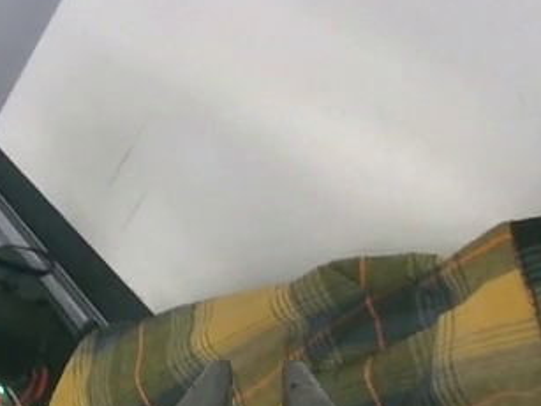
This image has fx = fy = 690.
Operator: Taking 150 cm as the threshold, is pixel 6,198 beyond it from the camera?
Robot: No.
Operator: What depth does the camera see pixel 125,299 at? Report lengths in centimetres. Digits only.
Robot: 46.4
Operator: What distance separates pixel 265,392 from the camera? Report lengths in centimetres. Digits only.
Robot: 32.2
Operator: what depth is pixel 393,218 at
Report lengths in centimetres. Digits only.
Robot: 35.7
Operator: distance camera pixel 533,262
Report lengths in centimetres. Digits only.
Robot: 25.2
